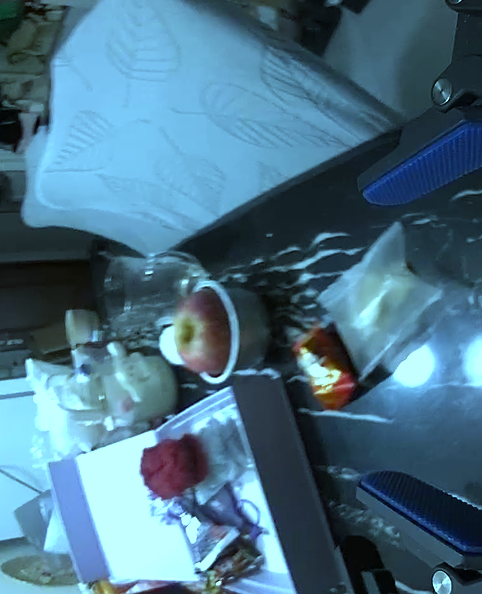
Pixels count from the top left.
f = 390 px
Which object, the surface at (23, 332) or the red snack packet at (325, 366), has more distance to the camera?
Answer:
the surface at (23, 332)
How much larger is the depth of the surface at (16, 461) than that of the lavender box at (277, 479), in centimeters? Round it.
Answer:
64 centimetres
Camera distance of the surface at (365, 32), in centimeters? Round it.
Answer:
106 centimetres
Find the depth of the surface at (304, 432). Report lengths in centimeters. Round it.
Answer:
34 centimetres
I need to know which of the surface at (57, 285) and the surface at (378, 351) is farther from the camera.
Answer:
the surface at (57, 285)
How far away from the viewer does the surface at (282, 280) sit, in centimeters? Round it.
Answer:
36 centimetres
